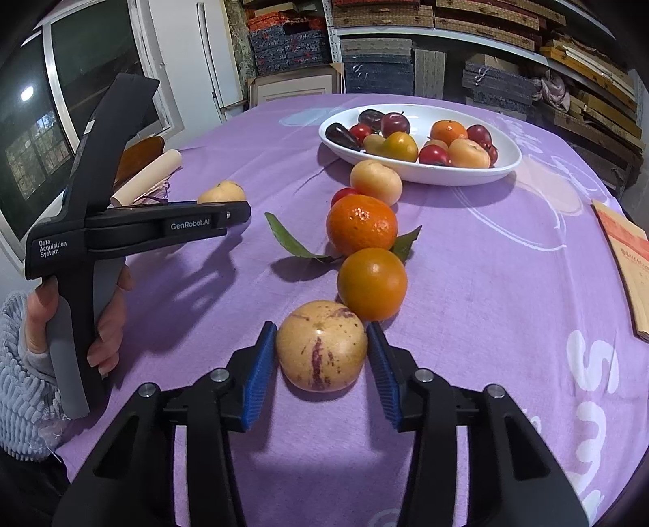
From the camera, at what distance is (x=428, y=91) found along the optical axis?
0.998 metres

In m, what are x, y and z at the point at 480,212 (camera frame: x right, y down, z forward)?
(0.146, -0.050, 0.189)

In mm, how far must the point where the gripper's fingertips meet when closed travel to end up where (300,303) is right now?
31

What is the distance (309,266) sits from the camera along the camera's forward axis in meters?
0.174

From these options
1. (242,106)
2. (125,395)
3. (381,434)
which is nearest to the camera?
(381,434)

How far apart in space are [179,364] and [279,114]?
579 millimetres

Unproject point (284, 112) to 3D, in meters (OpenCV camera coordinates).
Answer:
(-0.086, -0.376, 0.521)

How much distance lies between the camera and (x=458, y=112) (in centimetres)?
29.5

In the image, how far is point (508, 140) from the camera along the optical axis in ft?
0.738

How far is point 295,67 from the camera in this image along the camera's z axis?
1.198 meters

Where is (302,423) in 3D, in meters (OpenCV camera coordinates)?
(-0.009, 0.078, 0.107)

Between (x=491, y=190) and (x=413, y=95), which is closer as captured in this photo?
(x=491, y=190)

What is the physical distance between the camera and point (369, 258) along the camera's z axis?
12.6cm

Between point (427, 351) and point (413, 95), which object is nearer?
point (427, 351)

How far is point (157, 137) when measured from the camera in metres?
0.803

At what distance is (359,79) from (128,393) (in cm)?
154.4

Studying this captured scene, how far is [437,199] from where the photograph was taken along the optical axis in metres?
0.209

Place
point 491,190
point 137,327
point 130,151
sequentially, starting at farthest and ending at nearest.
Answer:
point 130,151 → point 491,190 → point 137,327

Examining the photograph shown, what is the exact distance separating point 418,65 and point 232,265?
1404 millimetres

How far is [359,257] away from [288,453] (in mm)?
107

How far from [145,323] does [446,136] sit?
345 millimetres

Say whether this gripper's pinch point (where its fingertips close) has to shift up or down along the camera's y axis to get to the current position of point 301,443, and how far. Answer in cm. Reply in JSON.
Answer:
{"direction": "down", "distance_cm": 5.0}

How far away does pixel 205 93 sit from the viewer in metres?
1.121

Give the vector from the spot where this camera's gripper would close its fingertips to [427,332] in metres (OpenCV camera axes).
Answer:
(0.060, 0.001, 0.000)

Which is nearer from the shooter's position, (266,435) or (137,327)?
(266,435)

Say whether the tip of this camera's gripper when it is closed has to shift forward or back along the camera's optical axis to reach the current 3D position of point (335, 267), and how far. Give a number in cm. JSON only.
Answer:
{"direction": "forward", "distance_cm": 4.1}

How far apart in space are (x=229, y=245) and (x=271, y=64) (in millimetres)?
1701
